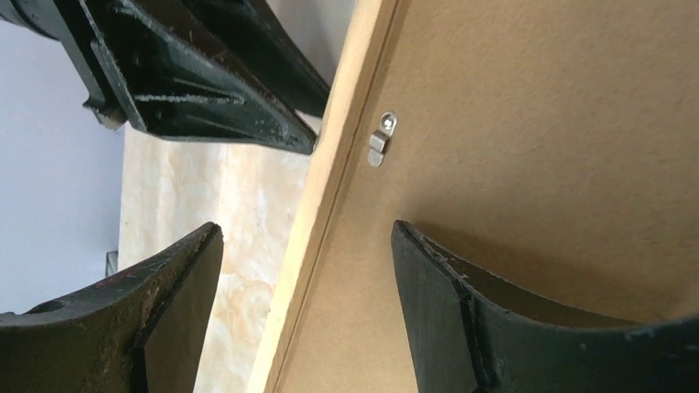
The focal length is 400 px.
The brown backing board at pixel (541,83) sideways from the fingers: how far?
right 6.8 centimetres

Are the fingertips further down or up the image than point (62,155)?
down

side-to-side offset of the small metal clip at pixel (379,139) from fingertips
right 2.9 centimetres

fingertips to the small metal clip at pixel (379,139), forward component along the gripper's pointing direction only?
3.4 centimetres

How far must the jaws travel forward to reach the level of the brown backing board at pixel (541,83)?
1.2 centimetres

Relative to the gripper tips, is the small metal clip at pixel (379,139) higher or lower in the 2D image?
higher

